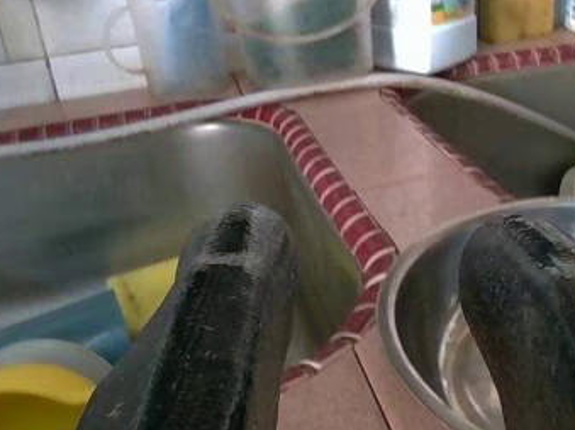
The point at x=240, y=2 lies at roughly 47.4 cm from the camera.
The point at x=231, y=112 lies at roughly 50.4 cm from the camera.
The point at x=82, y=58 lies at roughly 56.5 cm from the camera.
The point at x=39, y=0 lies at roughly 54.1 cm from the camera.
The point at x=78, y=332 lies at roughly 42.3 cm from the camera.
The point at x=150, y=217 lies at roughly 53.7 cm from the camera.
